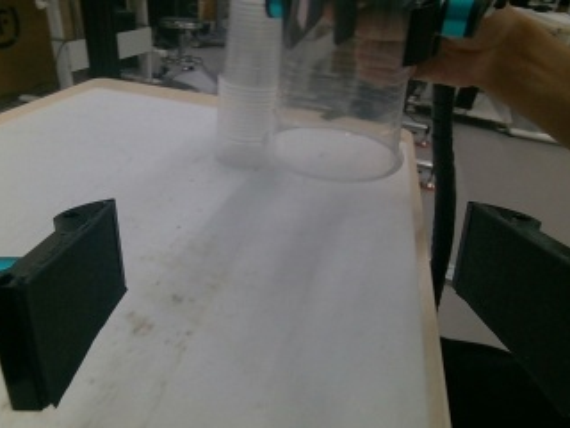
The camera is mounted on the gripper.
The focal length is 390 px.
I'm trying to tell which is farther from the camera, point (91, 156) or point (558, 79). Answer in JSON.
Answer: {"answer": "point (91, 156)"}
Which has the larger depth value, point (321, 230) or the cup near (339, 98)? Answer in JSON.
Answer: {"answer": "point (321, 230)"}
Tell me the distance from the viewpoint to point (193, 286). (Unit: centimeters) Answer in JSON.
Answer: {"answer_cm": 27.2}
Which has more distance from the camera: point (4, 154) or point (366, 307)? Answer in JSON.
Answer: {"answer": "point (4, 154)"}
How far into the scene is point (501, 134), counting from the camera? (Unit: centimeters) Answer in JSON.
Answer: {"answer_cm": 265.0}
